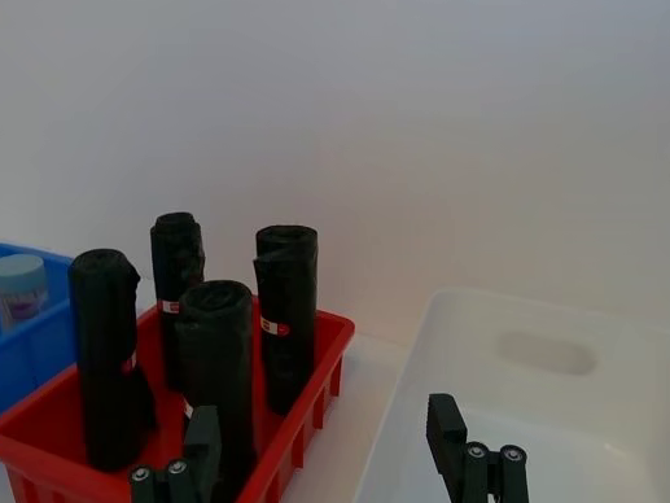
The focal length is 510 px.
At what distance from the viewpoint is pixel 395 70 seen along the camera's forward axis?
1.493 feet

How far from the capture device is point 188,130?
550 millimetres

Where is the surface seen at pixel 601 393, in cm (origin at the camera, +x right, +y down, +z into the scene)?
(21.3, 11.4, 41.4)

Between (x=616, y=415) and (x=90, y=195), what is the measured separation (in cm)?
61.4

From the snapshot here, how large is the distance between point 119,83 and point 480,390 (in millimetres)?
490

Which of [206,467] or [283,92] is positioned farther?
[283,92]

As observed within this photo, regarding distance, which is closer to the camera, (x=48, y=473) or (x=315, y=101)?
(x=48, y=473)

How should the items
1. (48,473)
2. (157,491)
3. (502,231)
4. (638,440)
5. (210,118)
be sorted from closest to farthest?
(157,491)
(48,473)
(638,440)
(502,231)
(210,118)

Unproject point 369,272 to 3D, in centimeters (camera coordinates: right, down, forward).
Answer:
(3.7, 2.3, 54.3)

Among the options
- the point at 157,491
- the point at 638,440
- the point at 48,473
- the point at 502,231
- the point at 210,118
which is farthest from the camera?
the point at 210,118

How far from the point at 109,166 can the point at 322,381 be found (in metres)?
0.402

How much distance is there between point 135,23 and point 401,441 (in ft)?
1.572

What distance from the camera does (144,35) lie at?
1.721 ft

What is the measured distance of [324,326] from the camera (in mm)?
461

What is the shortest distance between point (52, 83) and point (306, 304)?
0.438 meters

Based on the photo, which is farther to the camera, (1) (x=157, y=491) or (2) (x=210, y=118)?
(2) (x=210, y=118)

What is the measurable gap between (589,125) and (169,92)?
407 mm

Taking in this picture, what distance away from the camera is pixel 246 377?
0.305 metres

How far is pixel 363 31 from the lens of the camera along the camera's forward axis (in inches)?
17.81

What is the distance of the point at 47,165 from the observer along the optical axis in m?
0.639

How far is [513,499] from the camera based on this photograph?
0.137 meters

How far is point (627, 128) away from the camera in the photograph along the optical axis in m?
0.410

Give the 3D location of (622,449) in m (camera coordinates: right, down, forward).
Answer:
(0.228, 0.157, 0.410)
